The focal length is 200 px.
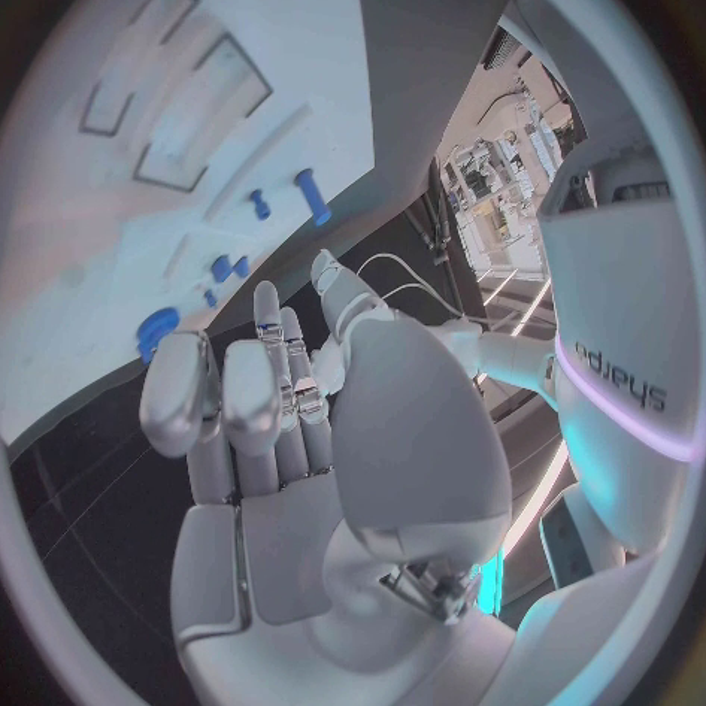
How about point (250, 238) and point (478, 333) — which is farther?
point (478, 333)

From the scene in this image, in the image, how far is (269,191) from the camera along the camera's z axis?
151mm

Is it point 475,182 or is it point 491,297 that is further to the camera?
point 491,297

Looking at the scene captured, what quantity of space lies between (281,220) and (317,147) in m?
0.093

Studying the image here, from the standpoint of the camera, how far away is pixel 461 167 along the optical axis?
2.361 metres

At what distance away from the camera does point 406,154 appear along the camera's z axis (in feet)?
0.809

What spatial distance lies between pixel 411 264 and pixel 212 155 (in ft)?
2.208

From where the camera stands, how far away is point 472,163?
7.496 feet

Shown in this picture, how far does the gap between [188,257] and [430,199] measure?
0.754 meters

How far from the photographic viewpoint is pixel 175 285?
16.0 cm

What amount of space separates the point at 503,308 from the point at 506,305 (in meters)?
0.121

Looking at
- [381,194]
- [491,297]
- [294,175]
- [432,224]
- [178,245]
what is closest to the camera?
[178,245]

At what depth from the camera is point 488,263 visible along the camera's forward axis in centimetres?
351.1

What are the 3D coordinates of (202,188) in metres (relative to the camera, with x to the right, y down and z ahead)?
(-0.104, -0.092, 0.098)

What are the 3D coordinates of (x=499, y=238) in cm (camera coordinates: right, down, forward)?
(226.2, -140.9, 244.5)

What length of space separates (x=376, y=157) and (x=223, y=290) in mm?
270

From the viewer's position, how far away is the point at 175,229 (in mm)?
107

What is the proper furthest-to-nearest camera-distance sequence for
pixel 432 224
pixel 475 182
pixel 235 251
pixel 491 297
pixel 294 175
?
1. pixel 491 297
2. pixel 475 182
3. pixel 432 224
4. pixel 235 251
5. pixel 294 175

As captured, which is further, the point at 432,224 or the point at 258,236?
the point at 432,224

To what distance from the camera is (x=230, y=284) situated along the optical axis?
271 millimetres

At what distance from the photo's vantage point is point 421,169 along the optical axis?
340 mm

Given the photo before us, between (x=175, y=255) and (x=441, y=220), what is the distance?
0.716m

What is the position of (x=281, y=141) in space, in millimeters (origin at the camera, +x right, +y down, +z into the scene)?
(-51, -124, 110)
